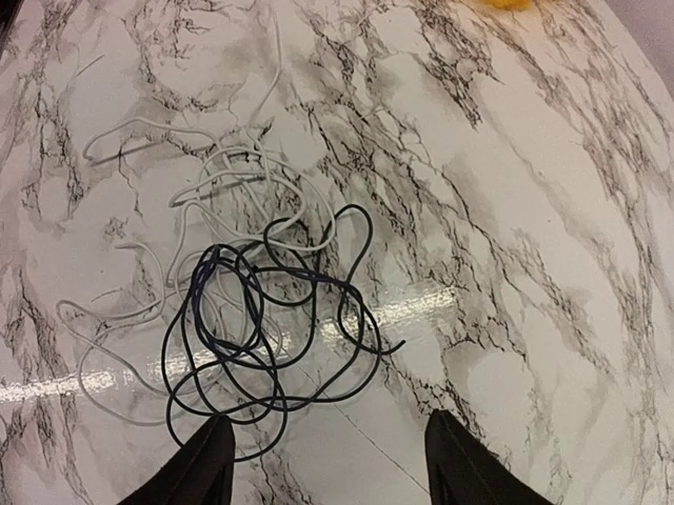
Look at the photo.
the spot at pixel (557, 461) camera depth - 0.17 metres
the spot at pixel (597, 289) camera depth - 0.20 metres
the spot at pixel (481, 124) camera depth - 0.22 metres
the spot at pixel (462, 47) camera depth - 0.24 metres
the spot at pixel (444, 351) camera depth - 0.18 metres
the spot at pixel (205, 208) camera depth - 0.18 metres
